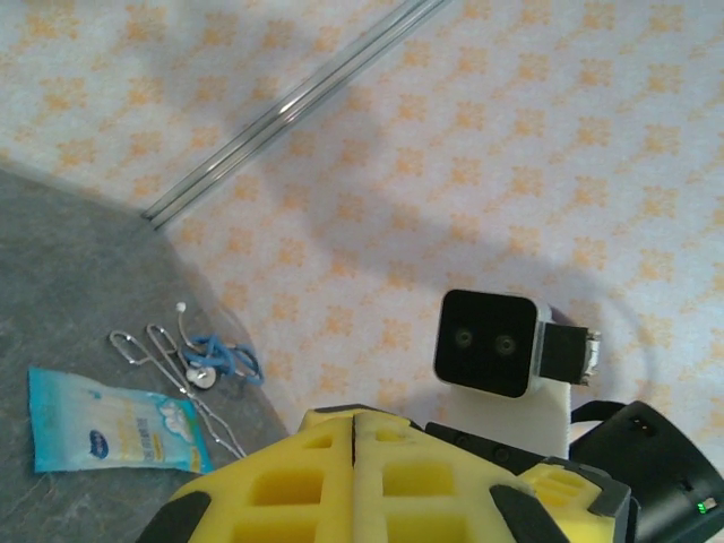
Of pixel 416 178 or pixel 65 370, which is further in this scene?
pixel 416 178

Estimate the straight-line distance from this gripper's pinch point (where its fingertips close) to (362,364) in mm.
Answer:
626

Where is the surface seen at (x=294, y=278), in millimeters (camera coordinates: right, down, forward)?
(-104, 10, 747)

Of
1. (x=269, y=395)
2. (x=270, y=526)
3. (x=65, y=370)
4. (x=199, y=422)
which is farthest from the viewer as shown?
(x=269, y=395)

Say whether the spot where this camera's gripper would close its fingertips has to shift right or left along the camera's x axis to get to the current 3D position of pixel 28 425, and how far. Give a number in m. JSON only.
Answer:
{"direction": "left", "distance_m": 0.242}

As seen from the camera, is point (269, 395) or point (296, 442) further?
point (269, 395)

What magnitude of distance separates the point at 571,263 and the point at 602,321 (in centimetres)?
9.6

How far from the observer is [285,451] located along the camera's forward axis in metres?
0.07

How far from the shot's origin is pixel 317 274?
0.74 m

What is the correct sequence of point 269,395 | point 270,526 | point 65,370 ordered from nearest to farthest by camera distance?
1. point 270,526
2. point 65,370
3. point 269,395

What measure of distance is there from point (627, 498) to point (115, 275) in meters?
0.57

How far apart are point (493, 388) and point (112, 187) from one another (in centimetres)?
68.2

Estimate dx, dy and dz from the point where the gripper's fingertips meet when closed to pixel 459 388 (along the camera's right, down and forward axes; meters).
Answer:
(0.044, 0.016, 0.101)

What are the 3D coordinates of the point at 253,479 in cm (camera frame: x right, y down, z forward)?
(-1.5, 3.1, 6.7)

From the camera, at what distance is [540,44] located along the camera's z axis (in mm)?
708

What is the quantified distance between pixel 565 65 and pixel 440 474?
78.9 centimetres

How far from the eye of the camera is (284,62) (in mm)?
684

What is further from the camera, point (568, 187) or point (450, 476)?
point (568, 187)

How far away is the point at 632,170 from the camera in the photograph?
2.171 feet

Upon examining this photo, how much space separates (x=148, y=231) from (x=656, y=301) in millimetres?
779

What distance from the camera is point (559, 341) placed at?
17.5cm

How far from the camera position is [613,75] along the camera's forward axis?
680mm

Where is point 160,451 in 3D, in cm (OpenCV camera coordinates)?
(-17.6, 16.1, 39.6)

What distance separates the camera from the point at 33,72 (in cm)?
46.6

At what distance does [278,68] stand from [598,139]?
506 millimetres

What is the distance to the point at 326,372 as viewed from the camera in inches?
28.29

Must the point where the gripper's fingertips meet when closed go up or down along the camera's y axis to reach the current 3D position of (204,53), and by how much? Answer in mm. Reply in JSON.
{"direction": "up", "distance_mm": 323}
